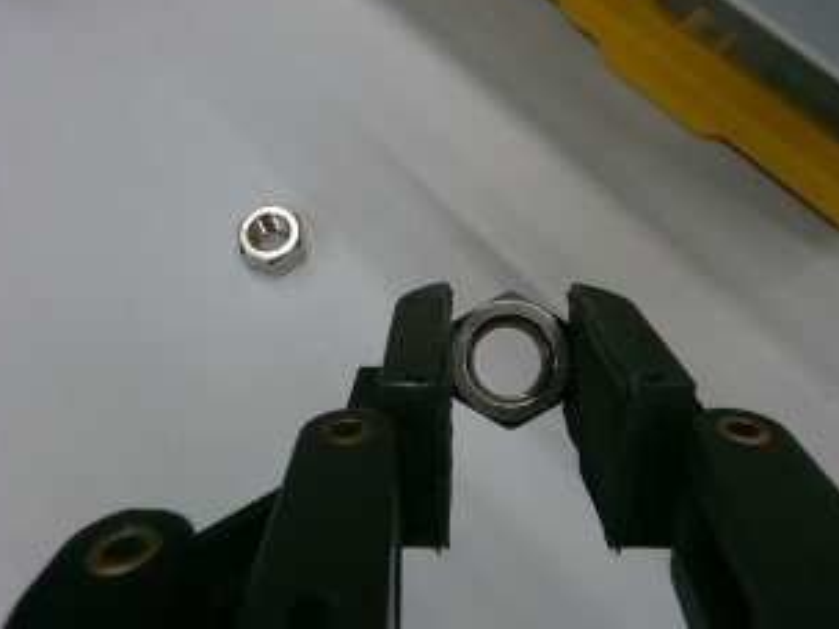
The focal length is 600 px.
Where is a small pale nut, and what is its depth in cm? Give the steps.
Location: (271, 224)
Edges: (256, 210), (287, 271)
Size in the image = √((287 - 256)² + (271 - 210)²) = 68 px
True size ≈ 2.5 cm
Distance from the camera = focal length × true size / size in the image = 600 × 2.5 / 68 = 22.1 cm
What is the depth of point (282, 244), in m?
0.21
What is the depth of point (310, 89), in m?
0.24
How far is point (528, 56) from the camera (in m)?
0.25
